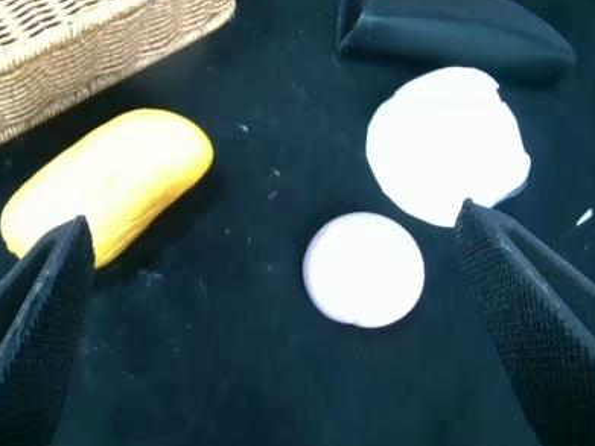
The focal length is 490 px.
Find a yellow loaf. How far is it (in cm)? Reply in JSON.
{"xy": [140, 160], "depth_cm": 25.5}
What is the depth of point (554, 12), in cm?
42.1
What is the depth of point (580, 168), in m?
0.377
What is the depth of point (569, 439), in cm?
8.5
